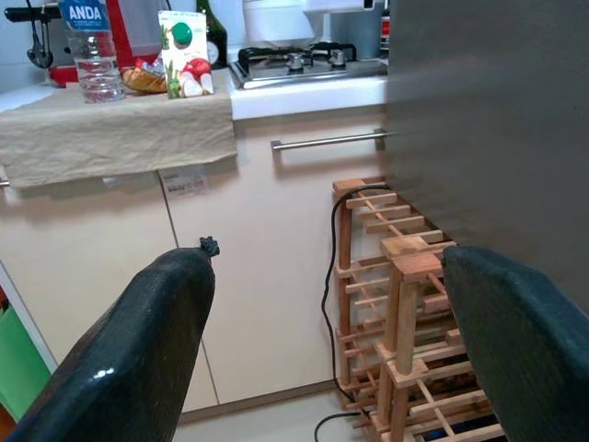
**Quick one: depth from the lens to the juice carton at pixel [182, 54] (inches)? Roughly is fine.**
Around 21 in.

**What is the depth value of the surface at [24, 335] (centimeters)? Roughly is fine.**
About 69 cm.

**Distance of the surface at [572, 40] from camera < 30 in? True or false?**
true

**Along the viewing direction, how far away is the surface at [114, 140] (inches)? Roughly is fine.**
I'd estimate 21 in.

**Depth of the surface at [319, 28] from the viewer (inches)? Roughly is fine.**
It's 33 in away.

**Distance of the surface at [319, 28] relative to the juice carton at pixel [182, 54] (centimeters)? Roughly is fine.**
Roughly 42 cm.

